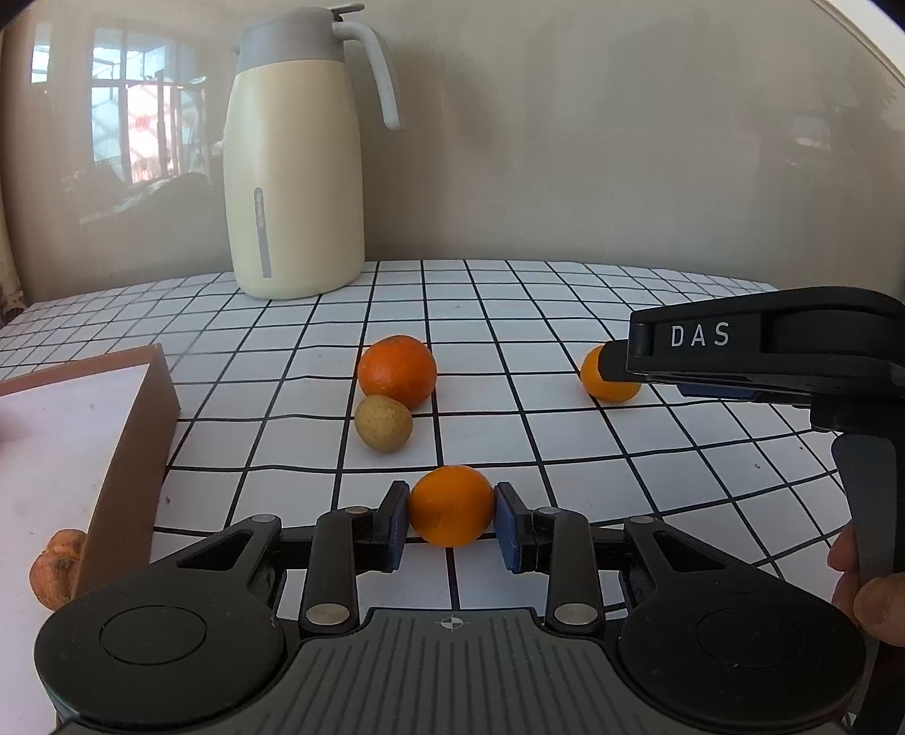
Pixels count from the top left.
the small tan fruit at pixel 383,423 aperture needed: 1.1 inches
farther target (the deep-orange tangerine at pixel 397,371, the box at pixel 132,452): the deep-orange tangerine
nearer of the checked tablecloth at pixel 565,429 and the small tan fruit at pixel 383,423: the small tan fruit
